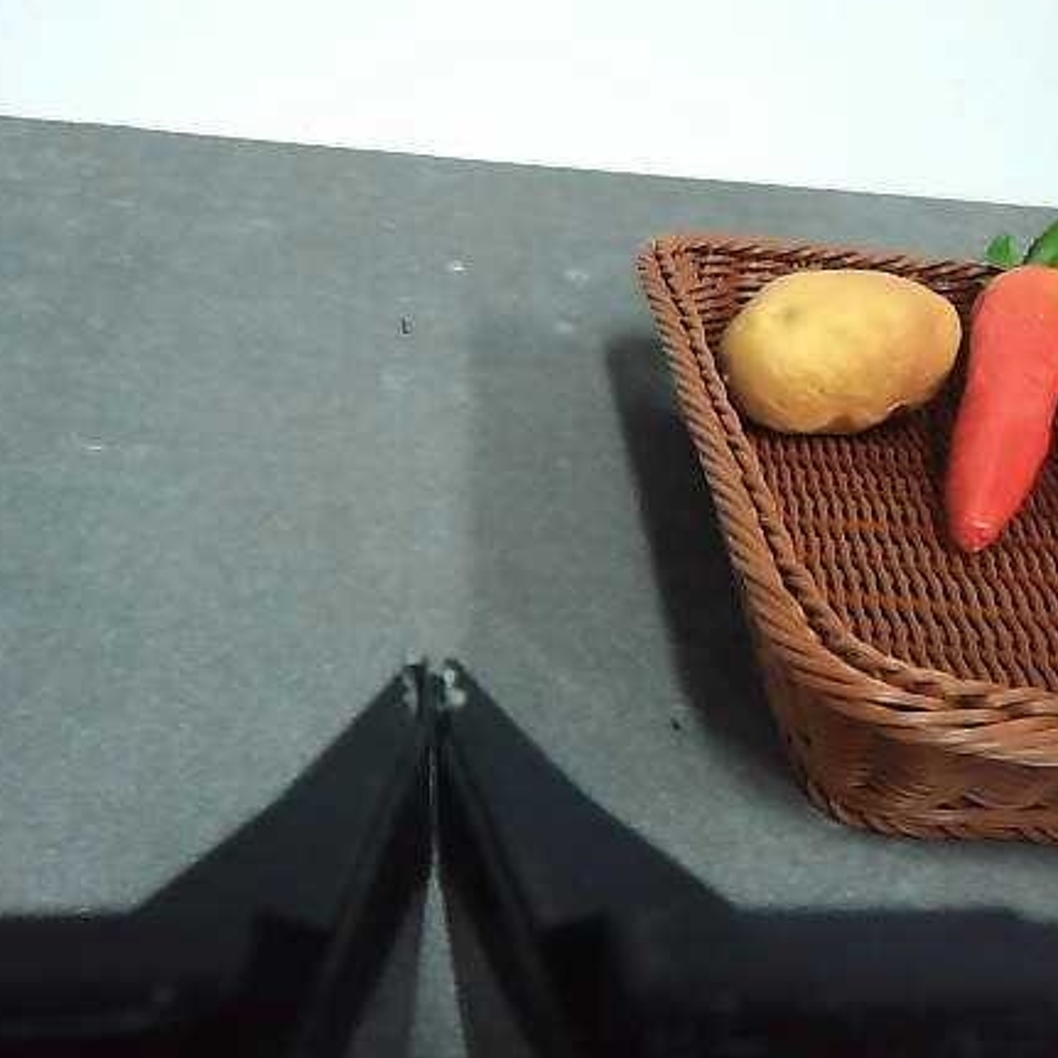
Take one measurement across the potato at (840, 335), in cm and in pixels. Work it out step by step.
Actual size ≈ 6.1 cm
Endpoints: (840, 271), (840, 433)
Apparent size = 433 - 271 = 162 px
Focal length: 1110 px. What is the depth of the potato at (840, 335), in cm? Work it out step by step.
Distance = focal length * actual size / apparent size = 1110 * 6.1 / 162 = 41.8 cm
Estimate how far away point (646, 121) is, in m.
0.730
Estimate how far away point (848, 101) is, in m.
0.731
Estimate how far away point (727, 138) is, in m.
0.740
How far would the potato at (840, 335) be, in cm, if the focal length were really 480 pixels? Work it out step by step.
Distance = focal length * actual size / apparent size = 480 * 6.1 / 162 = 18.1 cm
